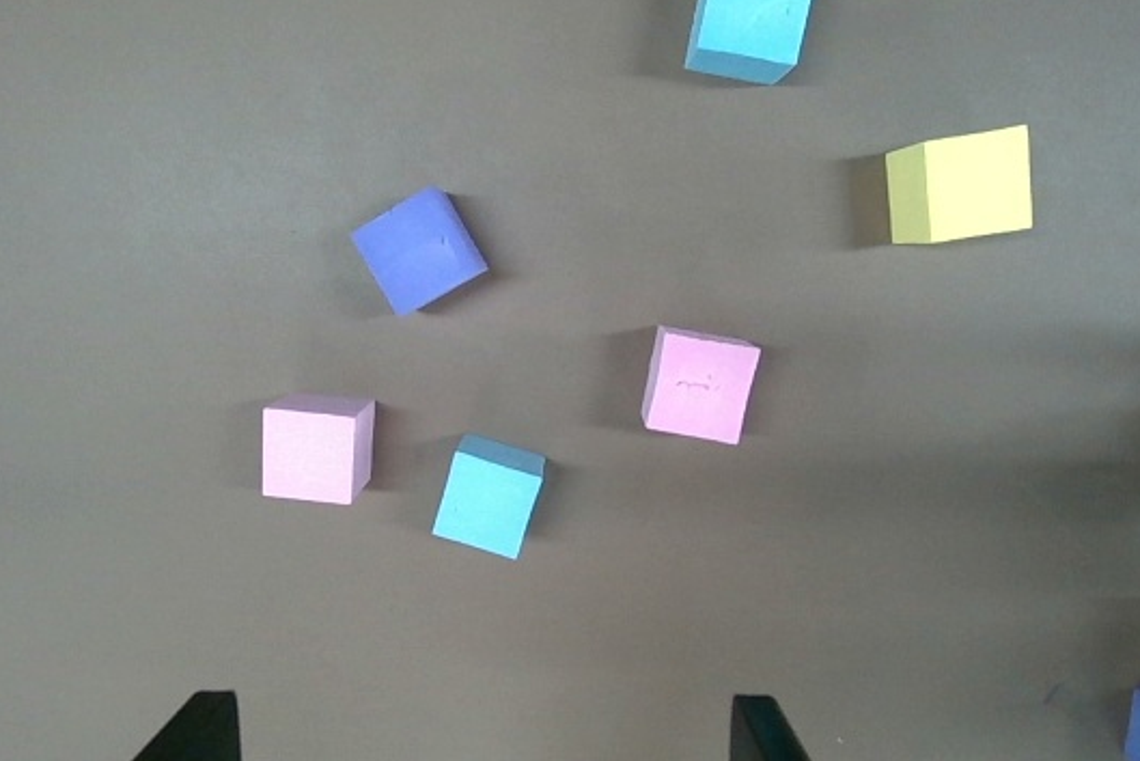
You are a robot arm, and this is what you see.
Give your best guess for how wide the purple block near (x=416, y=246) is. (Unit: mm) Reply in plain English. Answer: Approximately 62 mm.
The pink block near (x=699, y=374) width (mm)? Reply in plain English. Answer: About 63 mm across.
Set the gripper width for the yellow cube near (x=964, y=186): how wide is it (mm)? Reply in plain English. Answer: Close to 57 mm.
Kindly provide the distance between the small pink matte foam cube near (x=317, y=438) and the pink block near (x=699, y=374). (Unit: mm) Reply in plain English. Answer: ~249 mm
